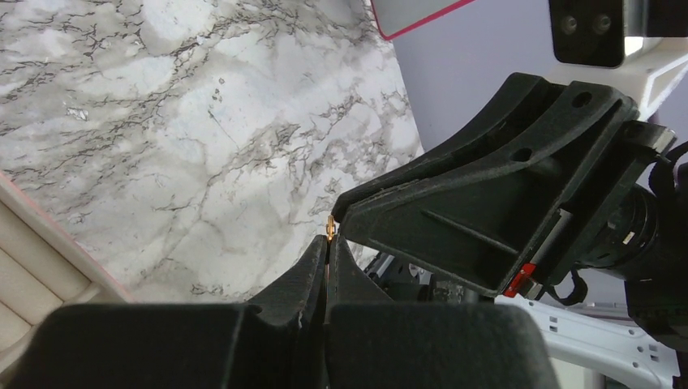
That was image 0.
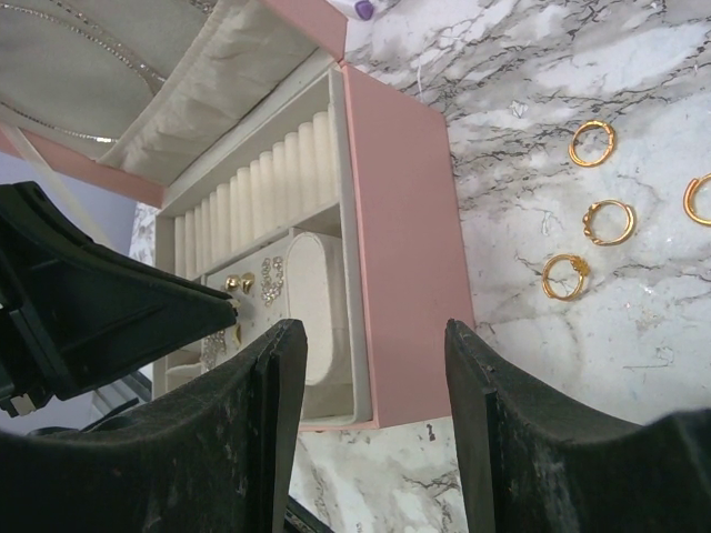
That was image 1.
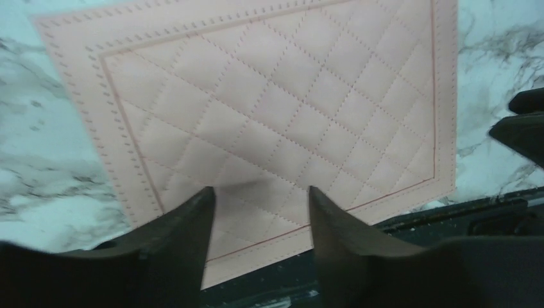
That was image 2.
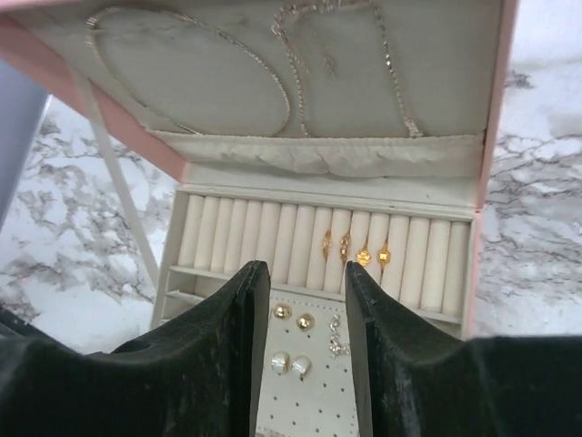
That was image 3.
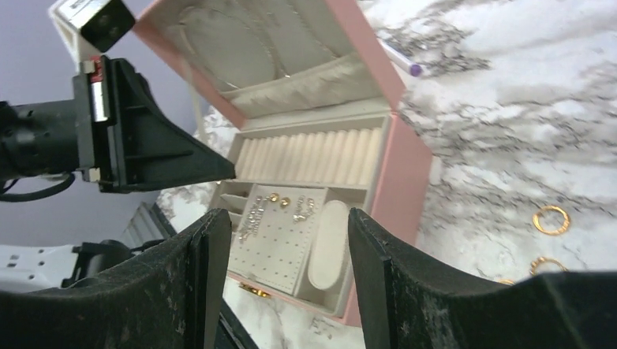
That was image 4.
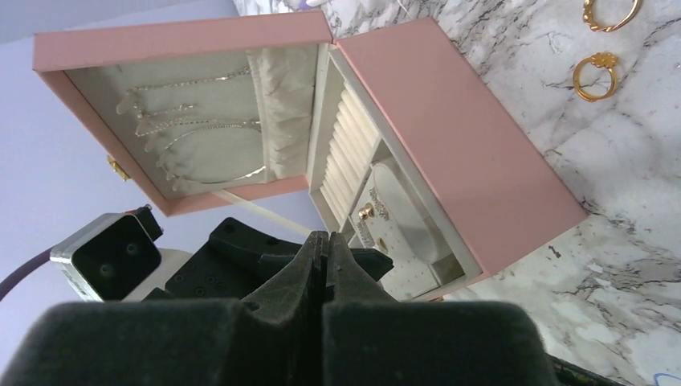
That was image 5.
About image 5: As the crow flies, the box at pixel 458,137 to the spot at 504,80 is 50 mm.
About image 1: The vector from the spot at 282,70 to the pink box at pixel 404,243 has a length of 119 mm.
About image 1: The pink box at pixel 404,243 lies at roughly 229 mm from the camera.
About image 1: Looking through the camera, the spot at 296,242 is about 238 mm away.
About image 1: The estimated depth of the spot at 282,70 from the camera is 263 mm.
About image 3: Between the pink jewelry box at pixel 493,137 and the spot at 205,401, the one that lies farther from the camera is the pink jewelry box at pixel 493,137.
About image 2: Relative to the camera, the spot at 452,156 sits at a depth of 208 mm.
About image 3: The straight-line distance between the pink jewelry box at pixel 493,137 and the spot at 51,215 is 504 mm.
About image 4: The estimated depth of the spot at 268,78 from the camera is 350 mm.
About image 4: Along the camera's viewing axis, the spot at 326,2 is 225 mm out.
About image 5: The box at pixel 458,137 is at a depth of 206 mm.
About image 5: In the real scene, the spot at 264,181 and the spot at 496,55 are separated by 277 mm, point to point.
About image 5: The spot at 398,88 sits 215 mm from the camera.
